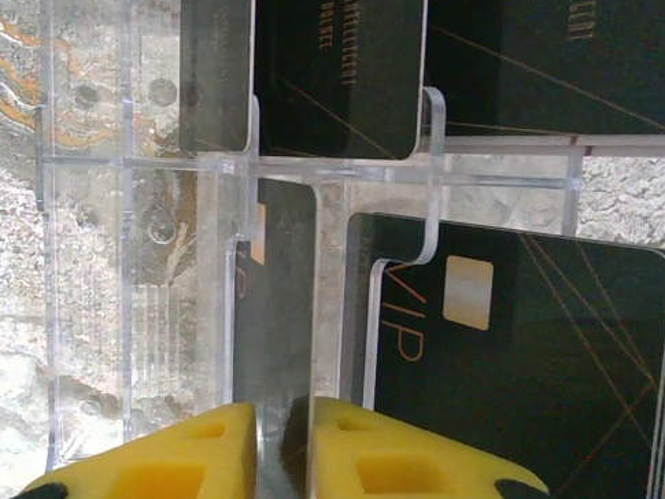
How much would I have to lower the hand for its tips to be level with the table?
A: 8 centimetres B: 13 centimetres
A
